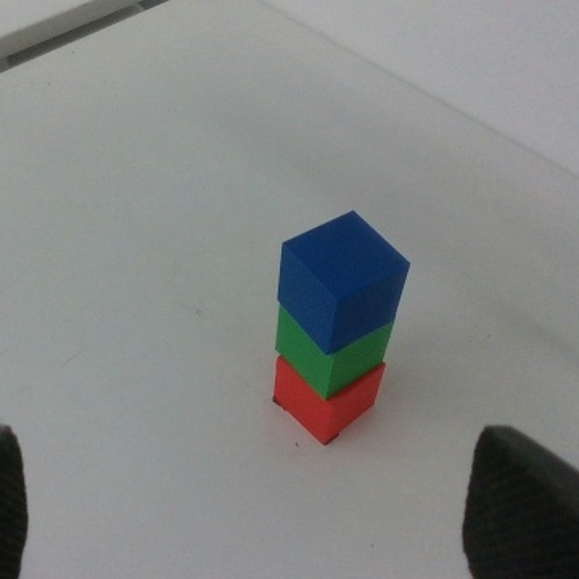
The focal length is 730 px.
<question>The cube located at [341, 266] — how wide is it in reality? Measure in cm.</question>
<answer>6.8 cm.</answer>
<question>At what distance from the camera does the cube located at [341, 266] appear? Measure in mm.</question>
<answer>380 mm.</answer>
